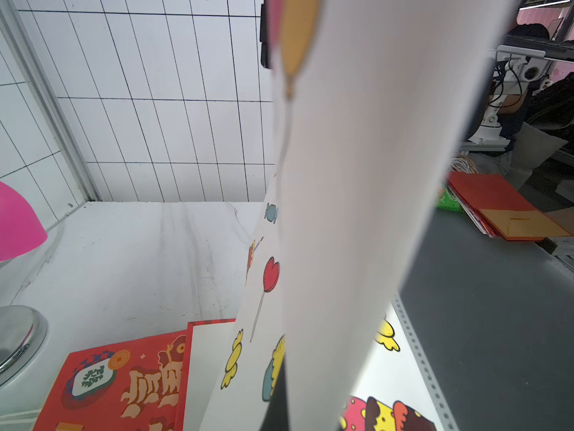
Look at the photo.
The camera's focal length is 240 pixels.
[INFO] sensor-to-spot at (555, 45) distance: 44.0 cm
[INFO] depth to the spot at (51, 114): 62.5 cm
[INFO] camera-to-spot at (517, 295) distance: 44.7 cm
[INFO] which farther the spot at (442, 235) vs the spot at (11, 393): the spot at (442, 235)
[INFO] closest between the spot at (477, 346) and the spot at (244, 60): the spot at (477, 346)
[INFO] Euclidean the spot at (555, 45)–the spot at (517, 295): 44.5 cm
